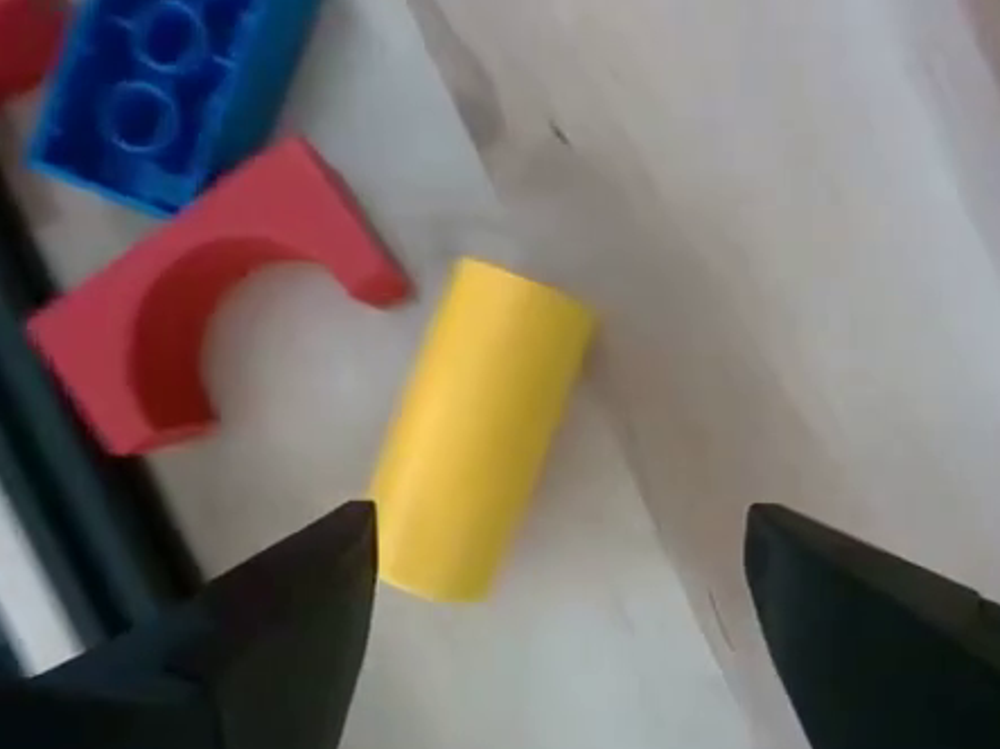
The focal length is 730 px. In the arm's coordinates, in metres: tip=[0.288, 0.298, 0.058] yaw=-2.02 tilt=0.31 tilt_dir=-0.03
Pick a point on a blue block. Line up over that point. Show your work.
Blue block: pixel (179, 64)
Spot straight below the gripper: (571, 473)
Offset right in the image: about -0.075 m
Offset up in the image: about 0.082 m
Image right, in the arm's axes = (cos(yaw), sin(yaw)) = (cos(-2.02), sin(-2.02)) = (-0.434, -0.901)
Image up, in the arm's axes = (-sin(yaw), cos(yaw)) = (0.901, -0.434)
Move = offset right * image right + offset up * image up = -0.075 * (-0.434, -0.901) + 0.082 * (0.901, -0.434) = (0.106, 0.032) m
New position = tip + move = (0.288, 0.298) + (0.106, 0.032) = (0.394, 0.330) m
Length of the move = sqrt(0.106^2 + 0.032^2) = 0.111 m
Lined up already (within 0.02 m)? 0.111 >= 0.02, so no
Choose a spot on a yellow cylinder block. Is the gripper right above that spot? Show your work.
Yellow cylinder block: pixel (500, 362)
Spot straight below the gripper: (571, 473)
Offset right in the image: about -0.013 m
Offset up in the image: about 0.025 m
Image right, in the arm's axes = (cos(yaw), sin(yaw)) = (cos(-2.02), sin(-2.02)) = (-0.434, -0.901)
Image up, in the arm's axes = (-sin(yaw), cos(yaw)) = (0.901, -0.434)
Move = offset right * image right + offset up * image up = -0.013 * (-0.434, -0.901) + 0.025 * (0.901, -0.434) = (0.028, 0.001) m
New position = tip + move = (0.288, 0.298) + (0.028, 0.001) = (0.316, 0.299) m
Length of the move = sqrt(0.028^2 + 0.001^2) = 0.028 m
Lined up (within 0.02 m)? 0.028 >= 0.02, so no
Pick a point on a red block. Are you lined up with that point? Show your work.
Red block: pixel (118, 335)
Spot straight below the gripper: (571, 473)
Offset right in the image: about -0.082 m
Offset up in the image: about 0.029 m
Image right, in the arm's axes = (cos(yaw), sin(yaw)) = (cos(-2.02), sin(-2.02)) = (-0.434, -0.901)
Image up, in the arm's axes = (-sin(yaw), cos(yaw)) = (0.901, -0.434)
Move = offset right * image right + offset up * image up = -0.082 * (-0.434, -0.901) + 0.029 * (0.901, -0.434) = (0.062, 0.061) m
New position = tip + move = (0.288, 0.298) + (0.062, 0.061) = (0.350, 0.359) m
Length of the move = sqrt(0.062^2 + 0.061^2) = 0.087 m
Lined up (within 0.02 m)? 0.087 >= 0.02, so no
